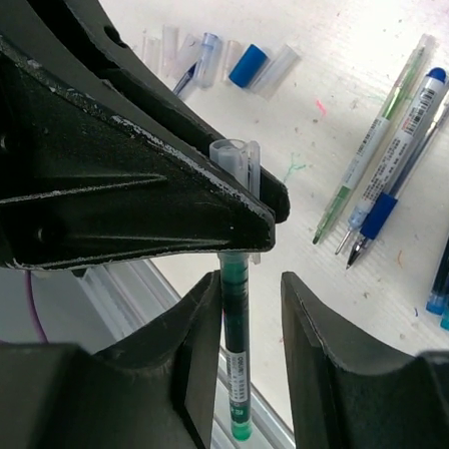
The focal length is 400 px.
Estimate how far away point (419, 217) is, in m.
0.233
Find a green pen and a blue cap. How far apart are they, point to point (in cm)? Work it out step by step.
Green pen: at (419, 57), depth ~ 23.3 cm
Blue cap: at (254, 57), depth ~ 29.5 cm
Difference across the image ~ 10.2 cm
Depth difference = 29.5 - 23.3 = 6.2 cm
Straight-line distance = sqrt(difference across the image**2 + depth difference**2) = sqrt(10.2**2 + 6.2**2) = 11.9 cm
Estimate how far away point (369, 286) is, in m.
0.249
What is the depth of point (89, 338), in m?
0.413
